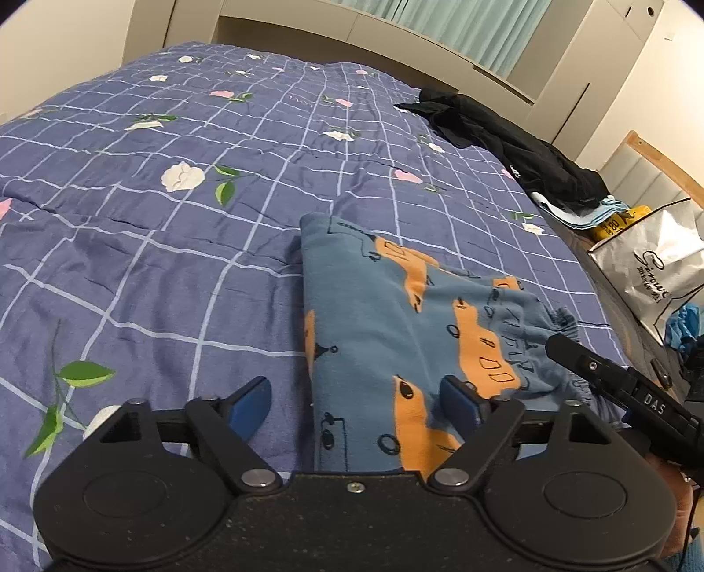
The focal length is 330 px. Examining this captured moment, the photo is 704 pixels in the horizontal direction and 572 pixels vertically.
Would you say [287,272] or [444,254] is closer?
[287,272]

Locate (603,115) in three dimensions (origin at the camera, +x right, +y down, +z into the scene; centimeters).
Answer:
(167.5, -126.9, 146.3)

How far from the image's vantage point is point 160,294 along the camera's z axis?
6.91 inches

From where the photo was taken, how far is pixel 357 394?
13.6cm

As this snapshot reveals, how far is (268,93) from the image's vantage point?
0.511 meters

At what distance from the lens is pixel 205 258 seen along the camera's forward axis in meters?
0.207

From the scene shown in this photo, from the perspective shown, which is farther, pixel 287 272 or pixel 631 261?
pixel 631 261

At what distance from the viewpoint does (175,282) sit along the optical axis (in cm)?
18.5

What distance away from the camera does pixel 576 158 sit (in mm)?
1741

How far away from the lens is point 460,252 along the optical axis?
0.317 meters

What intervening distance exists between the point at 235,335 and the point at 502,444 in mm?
149

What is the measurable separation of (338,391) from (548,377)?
15.4 centimetres

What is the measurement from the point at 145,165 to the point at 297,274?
192 millimetres

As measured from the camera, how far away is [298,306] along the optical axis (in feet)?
0.673

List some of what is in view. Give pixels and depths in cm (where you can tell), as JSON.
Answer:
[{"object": "silver bag", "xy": [656, 260]}, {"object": "pants", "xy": [405, 335], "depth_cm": 16.5}, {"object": "black garment", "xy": [519, 150], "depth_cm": 81.8}, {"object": "bed", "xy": [132, 247], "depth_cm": 18.6}]

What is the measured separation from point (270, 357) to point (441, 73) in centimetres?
183.8

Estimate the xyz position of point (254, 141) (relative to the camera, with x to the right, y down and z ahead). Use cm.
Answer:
(-12.3, -19.7, 35.3)

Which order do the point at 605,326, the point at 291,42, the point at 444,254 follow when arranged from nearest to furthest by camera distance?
the point at 444,254
the point at 605,326
the point at 291,42
